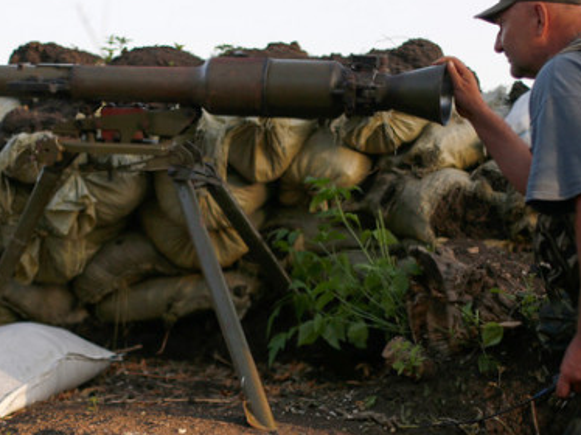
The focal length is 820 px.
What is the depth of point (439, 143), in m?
3.918
